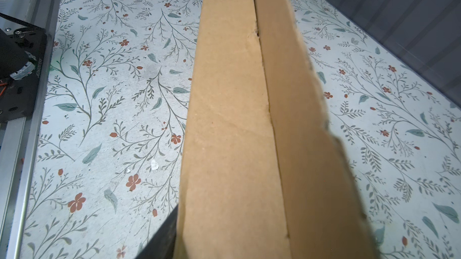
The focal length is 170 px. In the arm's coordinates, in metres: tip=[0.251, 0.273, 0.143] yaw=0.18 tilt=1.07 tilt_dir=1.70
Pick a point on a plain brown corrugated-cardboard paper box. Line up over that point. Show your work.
Plain brown corrugated-cardboard paper box: at (270, 203)
Spot straight below the gripper: (231, 209)
Offset right in the image ~ 0.013 m
Offset up in the image ~ -0.001 m
Image right, in the arm's axes = (cos(yaw), sin(yaw)) = (cos(0.18), sin(0.18)) = (0.984, 0.179)
Image up, in the arm's axes = (-sin(yaw), cos(yaw)) = (-0.179, 0.984)
Move = offset right * image right + offset up * image up = 0.013 * (0.984, 0.179) + (-0.001) * (-0.179, 0.984) = (0.013, 0.001) m
New position = tip + move = (0.251, 0.273) + (0.013, 0.001) = (0.264, 0.274) m
Distance to move = sqrt(0.013**2 + 0.001**2) = 0.013 m
Lined up to begin with (within 0.02 m)? 0.013 < 0.02, so yes
